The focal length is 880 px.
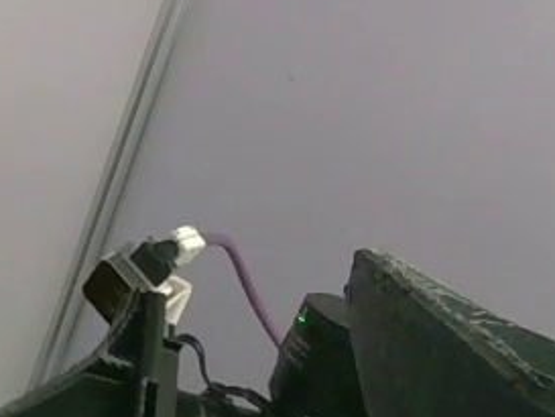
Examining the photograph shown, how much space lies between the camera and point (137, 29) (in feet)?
3.629

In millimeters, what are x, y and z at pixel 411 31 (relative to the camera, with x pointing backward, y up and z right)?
(-996, 194, 140)

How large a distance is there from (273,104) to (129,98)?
0.673 feet

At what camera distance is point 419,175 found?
0.982 meters

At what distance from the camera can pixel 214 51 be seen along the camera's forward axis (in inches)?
43.85

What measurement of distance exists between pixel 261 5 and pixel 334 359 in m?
0.733

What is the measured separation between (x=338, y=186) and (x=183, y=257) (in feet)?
1.831

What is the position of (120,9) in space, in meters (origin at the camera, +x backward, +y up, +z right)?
(-1.067, 0.248, -0.196)

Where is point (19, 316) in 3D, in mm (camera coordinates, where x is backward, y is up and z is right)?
(-1125, -144, -342)

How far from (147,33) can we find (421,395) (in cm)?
105.5

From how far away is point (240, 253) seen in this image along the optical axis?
107.4 cm

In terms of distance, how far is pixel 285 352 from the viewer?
445 mm

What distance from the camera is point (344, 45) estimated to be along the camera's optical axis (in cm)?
103.2

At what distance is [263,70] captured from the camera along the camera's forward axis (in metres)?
1.078

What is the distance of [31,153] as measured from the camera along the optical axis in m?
1.031

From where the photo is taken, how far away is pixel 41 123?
1.025 meters

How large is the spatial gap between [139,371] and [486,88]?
65.6cm
